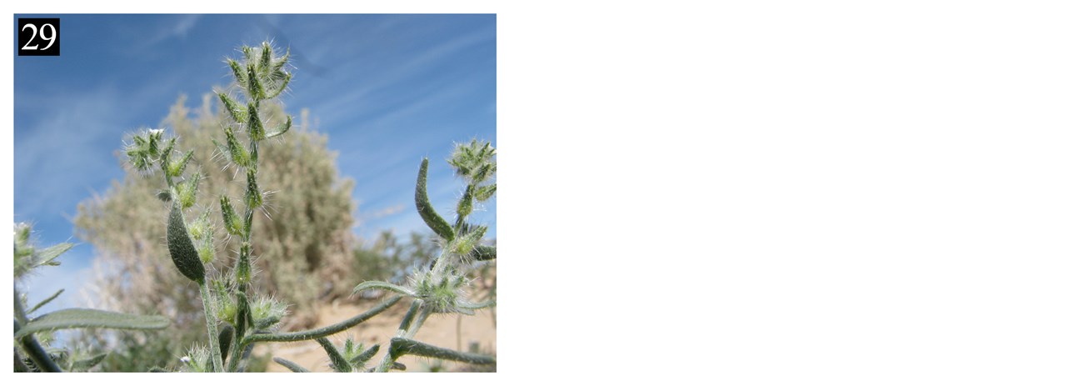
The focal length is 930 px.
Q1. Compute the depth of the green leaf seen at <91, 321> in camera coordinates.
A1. approximately 0.151 metres

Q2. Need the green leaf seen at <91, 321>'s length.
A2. approximately 0.025 metres

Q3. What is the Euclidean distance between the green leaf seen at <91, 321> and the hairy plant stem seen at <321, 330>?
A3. approximately 0.038 metres

